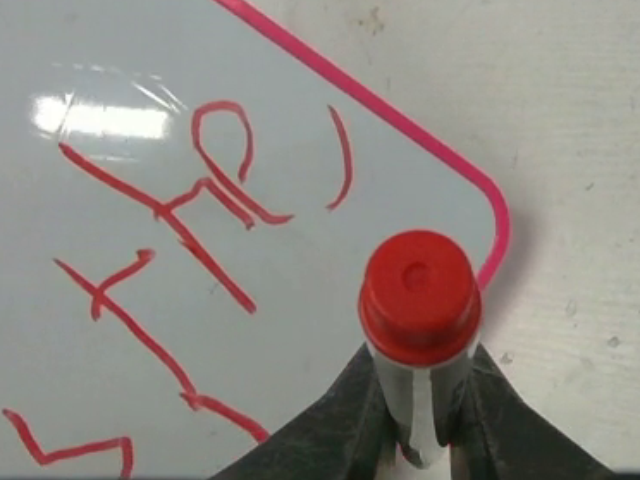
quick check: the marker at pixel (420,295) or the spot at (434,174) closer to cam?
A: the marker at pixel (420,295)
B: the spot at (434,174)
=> A
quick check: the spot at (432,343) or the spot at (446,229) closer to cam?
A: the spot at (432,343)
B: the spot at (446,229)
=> A
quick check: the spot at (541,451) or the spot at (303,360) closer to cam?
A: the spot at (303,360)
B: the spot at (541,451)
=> B
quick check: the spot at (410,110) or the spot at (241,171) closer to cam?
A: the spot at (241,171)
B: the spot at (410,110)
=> A
